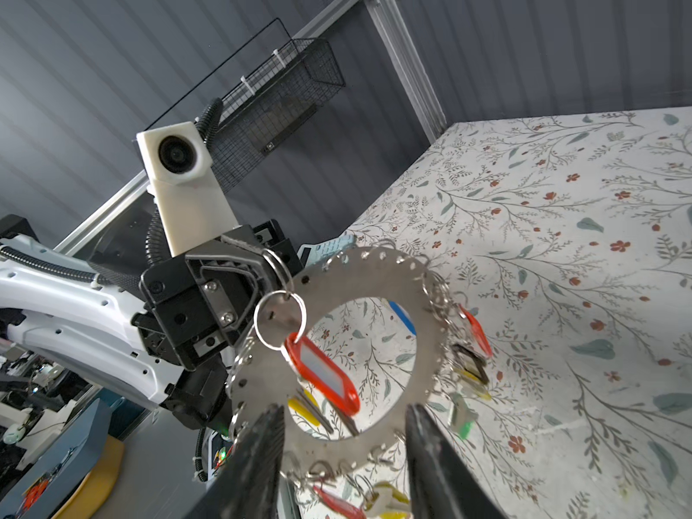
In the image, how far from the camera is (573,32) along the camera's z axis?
17.81 inches

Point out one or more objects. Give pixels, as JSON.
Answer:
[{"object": "wire ring", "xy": [278, 321]}, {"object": "oblong orange-red tag", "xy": [321, 375]}, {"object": "keyring", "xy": [376, 273]}]

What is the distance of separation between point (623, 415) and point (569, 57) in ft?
1.695

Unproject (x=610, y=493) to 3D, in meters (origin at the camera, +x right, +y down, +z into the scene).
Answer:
(0.197, 0.163, 0.221)

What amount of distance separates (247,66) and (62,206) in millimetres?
453

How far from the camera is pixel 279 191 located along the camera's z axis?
723 millimetres

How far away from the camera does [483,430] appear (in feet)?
0.965

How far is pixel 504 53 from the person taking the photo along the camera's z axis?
0.558 m

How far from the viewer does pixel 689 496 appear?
20.1 centimetres

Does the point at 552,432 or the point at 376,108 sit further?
the point at 376,108

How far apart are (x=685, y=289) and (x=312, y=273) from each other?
35.5 centimetres

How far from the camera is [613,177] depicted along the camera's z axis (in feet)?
1.272

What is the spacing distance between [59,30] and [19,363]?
3.324ft

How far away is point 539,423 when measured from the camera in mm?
272

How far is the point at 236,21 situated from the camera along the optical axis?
1.937 feet

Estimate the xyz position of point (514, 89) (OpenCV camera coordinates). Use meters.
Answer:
(0.349, -0.331, 0.596)

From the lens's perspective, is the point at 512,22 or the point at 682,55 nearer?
the point at 682,55

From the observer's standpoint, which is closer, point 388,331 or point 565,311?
point 565,311
